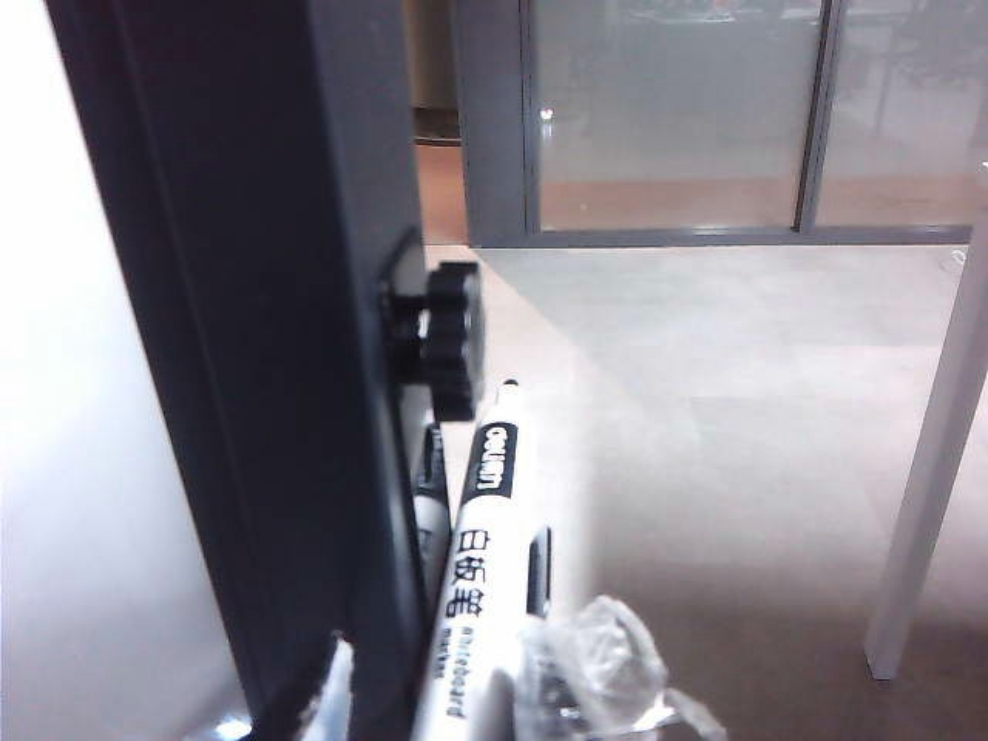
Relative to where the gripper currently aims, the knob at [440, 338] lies one millimetre to the right and thirty-nine millimetres up.
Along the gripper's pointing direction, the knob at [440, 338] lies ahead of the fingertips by fourteen millimetres.
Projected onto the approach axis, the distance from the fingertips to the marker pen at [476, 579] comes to thirteen millimetres.
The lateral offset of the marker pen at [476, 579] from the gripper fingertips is five millimetres to the right.
